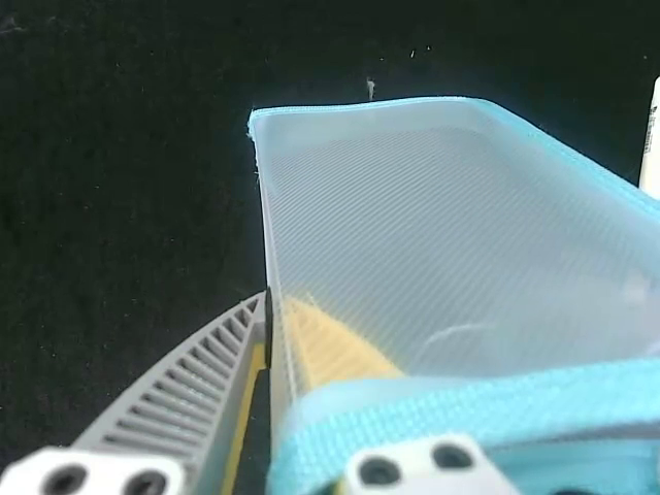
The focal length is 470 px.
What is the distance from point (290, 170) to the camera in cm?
23.3

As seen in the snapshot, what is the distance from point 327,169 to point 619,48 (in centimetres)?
15.9

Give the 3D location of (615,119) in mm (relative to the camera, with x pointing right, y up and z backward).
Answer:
(149, 61, -236)

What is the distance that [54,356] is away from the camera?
0.231 metres

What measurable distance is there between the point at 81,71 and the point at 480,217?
0.199 m

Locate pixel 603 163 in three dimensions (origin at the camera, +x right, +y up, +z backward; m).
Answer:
(0.144, 0.039, -0.238)

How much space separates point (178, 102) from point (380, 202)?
109 mm

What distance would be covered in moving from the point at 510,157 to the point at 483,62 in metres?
0.051

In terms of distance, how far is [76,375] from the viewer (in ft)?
0.761

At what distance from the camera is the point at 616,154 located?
0.236 m

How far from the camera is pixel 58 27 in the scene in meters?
0.227

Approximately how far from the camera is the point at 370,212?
21.4 centimetres

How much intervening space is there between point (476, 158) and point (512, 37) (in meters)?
0.063

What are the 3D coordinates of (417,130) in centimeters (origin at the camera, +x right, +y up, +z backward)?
(5.1, 5.7, -24.0)

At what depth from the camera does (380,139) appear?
240 millimetres

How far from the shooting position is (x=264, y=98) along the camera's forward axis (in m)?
0.231

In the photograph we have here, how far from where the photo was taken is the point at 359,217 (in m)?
0.214

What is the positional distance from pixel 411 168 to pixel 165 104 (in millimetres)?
124
